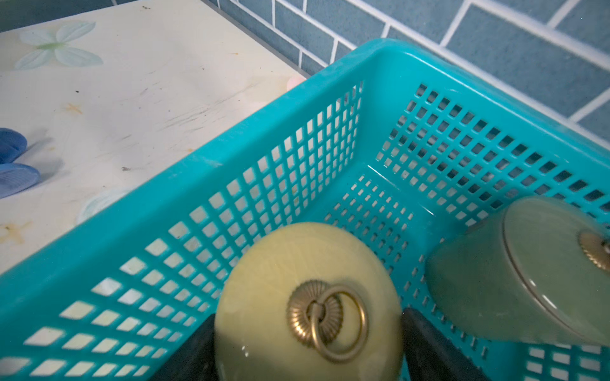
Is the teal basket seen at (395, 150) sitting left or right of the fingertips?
Right
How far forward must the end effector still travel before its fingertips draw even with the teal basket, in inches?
6 inches
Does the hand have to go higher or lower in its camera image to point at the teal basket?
Up
